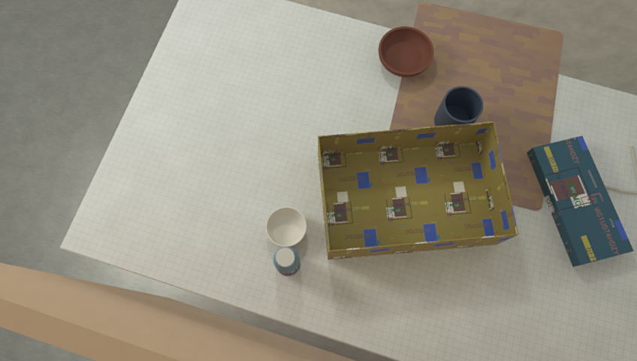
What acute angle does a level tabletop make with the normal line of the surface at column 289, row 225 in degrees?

About 90°.

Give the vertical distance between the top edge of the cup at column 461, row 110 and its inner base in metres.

About 0.070m.

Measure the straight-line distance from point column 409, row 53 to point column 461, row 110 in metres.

About 0.158m.

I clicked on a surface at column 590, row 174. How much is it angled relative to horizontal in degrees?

About 0°.

